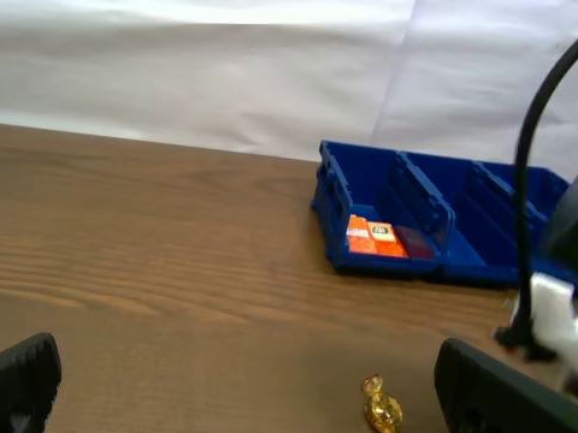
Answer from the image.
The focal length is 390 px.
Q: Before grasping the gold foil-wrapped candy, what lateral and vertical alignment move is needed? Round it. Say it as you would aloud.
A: right: nine centimetres; down: sixteen centimetres
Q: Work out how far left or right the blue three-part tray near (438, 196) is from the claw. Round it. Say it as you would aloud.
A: right: seventeen centimetres
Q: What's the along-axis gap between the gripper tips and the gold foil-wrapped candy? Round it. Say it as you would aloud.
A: eleven centimetres
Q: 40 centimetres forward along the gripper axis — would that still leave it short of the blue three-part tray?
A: no
